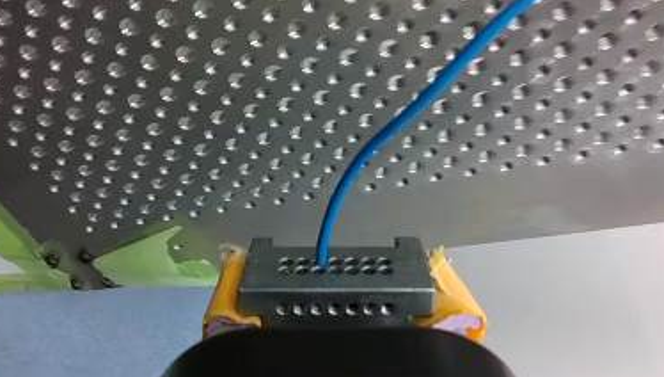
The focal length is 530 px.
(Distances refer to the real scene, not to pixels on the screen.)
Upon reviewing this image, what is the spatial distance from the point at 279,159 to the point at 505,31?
0.141 meters

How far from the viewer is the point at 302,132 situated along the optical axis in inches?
11.93

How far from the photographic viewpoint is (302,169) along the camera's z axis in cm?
32.3

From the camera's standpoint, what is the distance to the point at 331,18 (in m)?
0.256

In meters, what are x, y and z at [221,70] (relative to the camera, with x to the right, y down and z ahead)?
(-0.058, -0.061, 0.278)

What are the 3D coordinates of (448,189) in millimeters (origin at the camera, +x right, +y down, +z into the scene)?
(71, 1, 327)

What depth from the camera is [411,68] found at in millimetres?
270

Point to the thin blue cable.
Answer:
(409, 120)

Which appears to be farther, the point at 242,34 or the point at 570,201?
the point at 570,201

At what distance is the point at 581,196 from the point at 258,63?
0.207 metres

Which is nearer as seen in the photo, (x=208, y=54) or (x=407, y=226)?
(x=208, y=54)

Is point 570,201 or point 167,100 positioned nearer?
point 167,100

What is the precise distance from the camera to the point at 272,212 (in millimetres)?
351

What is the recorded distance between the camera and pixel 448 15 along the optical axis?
0.824 ft

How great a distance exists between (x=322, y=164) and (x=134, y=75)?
0.376ft

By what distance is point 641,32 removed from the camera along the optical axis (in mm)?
251

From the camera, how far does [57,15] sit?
26.2 centimetres

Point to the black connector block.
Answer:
(338, 280)

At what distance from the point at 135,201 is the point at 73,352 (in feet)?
0.807
